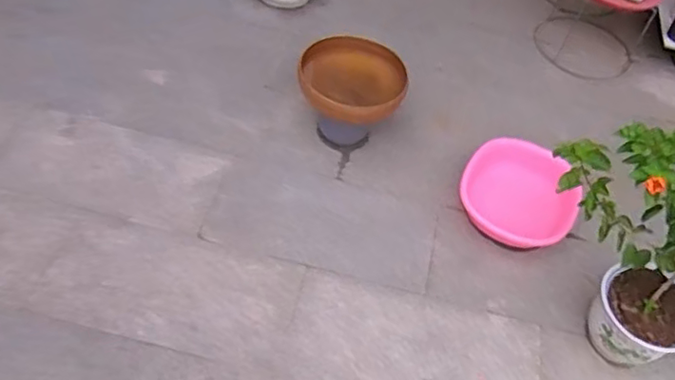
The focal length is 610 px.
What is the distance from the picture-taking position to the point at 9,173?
1.623 meters

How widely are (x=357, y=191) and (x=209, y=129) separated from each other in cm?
47.8

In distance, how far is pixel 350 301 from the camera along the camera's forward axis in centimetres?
150.4

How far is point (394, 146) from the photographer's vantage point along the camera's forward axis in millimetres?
1827

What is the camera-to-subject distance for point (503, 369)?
143.8 centimetres

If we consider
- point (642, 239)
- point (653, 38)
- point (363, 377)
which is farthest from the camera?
point (653, 38)

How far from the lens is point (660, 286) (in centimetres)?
136.5

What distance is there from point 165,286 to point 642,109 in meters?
1.522

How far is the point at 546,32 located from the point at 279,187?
1163 mm

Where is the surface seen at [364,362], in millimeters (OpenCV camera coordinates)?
(63, 398, 1417)

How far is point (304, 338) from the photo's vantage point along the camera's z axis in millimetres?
1427

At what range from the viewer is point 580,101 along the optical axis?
192.1 centimetres

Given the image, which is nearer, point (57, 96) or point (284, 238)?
point (284, 238)

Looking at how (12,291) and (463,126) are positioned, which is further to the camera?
(463,126)

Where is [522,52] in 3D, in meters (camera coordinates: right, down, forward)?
(0.633, -0.470, 2.100)

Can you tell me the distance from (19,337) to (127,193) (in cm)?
44.9

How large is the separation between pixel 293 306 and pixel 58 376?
0.530 m

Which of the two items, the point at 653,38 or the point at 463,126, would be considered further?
the point at 653,38

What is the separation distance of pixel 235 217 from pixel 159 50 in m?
0.728

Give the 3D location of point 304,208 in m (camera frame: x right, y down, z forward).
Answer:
(-0.089, 0.050, 1.662)

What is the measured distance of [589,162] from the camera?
123.8 centimetres

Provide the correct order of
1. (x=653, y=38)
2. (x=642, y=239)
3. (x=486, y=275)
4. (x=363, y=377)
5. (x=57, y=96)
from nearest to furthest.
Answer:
1. (x=642, y=239)
2. (x=363, y=377)
3. (x=486, y=275)
4. (x=57, y=96)
5. (x=653, y=38)

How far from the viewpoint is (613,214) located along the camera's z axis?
1263mm
